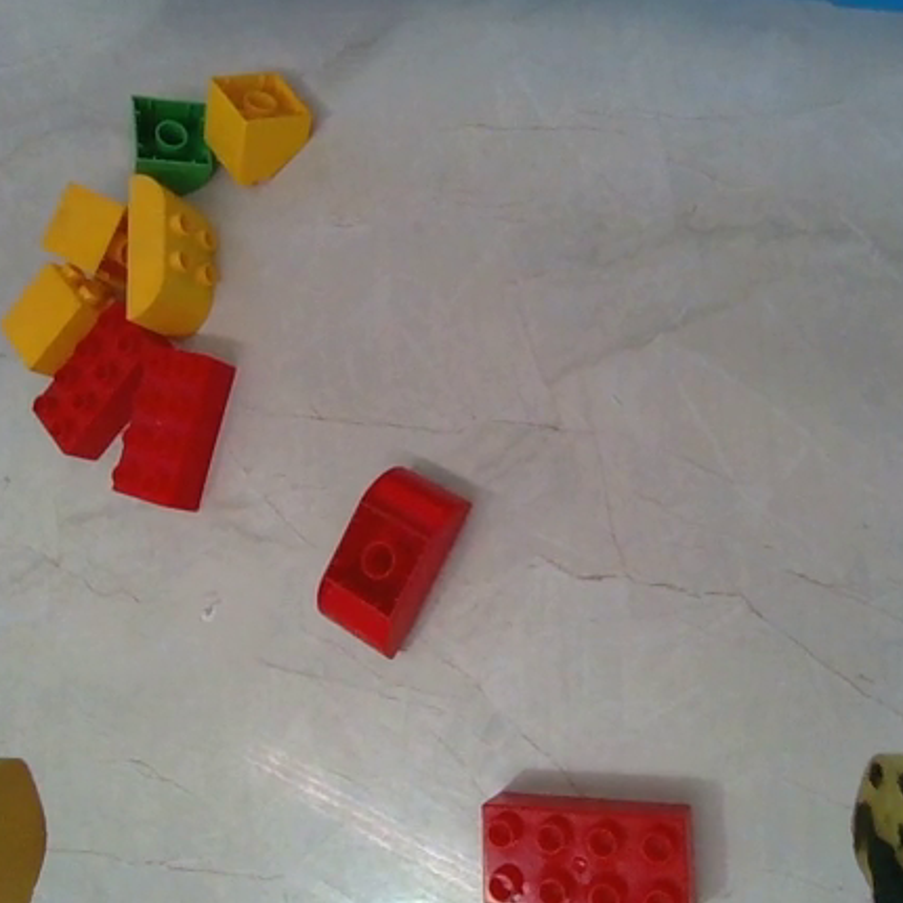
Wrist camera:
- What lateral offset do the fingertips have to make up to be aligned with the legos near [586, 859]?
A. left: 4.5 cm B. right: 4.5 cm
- B
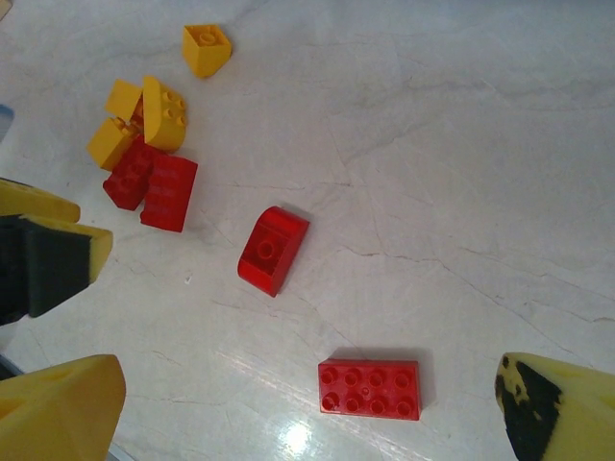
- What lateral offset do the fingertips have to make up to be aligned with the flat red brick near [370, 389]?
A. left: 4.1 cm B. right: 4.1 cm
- B
